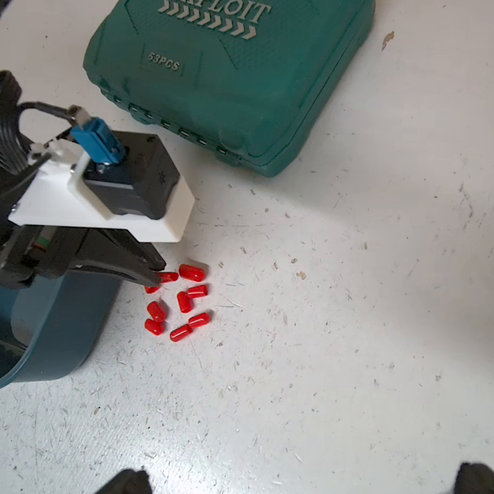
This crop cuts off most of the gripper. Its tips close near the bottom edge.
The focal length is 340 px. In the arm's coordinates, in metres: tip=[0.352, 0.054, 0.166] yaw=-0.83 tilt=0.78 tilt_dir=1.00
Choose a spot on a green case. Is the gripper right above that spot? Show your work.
Green case: pixel (221, 76)
Where the gripper would land: (352, 436)
Gap right in the picture ≈ -0.092 m
Gap up in the picture ≈ 0.267 m
Picture right, in the arm's axes = (cos(yaw), sin(yaw)) = (cos(-0.83), sin(-0.83)) = (0.675, -0.738)
Picture up, in the arm's axes = (-sin(yaw), cos(yaw)) = (0.738, 0.675)
Move = gap right × picture right + gap up × picture up = -0.092 × (0.675, -0.738) + 0.267 × (0.738, 0.675) = (0.135, 0.248) m
Goal = tip + move = (0.352, 0.054) + (0.135, 0.248) = (0.487, 0.302) m
Distance to move = √(0.135² + 0.248²) = 0.282 m
Lined up (within 0.02 m)? 0.282 ≥ 0.02, so no
